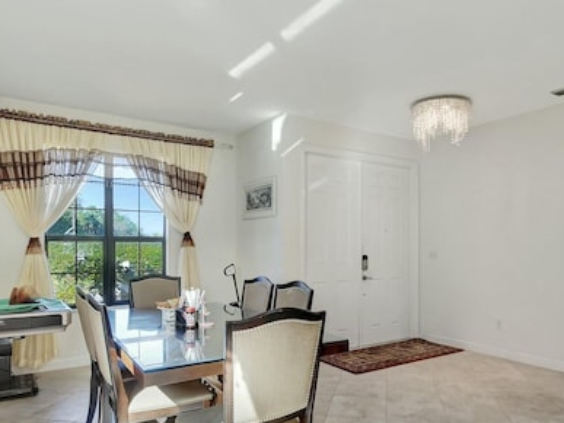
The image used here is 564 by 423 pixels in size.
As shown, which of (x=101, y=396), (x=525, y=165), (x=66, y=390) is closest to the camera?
(x=101, y=396)

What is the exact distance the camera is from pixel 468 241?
5017mm

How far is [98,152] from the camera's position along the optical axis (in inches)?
183

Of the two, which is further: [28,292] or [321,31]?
[28,292]

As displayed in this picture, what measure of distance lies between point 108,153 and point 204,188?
1095 mm

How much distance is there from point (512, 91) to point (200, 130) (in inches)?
134

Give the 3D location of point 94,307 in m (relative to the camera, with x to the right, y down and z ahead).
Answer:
(-0.96, 0.50, 2.24)

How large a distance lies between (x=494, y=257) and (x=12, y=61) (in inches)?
195

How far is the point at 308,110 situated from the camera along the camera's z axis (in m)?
4.54

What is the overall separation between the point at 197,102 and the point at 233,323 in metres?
3.12

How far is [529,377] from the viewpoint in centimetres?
387

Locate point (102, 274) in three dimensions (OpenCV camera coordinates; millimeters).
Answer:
(-1931, 702, 4736)

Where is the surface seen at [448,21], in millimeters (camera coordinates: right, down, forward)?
(1066, -1205, 2739)

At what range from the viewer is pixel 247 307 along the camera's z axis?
11.8 feet

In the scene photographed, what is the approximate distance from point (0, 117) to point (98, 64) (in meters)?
1.40

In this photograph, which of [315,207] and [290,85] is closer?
[290,85]

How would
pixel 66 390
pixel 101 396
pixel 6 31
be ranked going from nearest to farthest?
pixel 101 396 < pixel 6 31 < pixel 66 390

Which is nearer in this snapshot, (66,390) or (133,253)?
(66,390)

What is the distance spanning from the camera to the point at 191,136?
205 inches

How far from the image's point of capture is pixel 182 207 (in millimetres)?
5002

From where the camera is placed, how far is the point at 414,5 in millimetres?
2566

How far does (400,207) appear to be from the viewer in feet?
18.2

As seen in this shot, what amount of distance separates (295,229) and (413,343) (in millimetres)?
2203
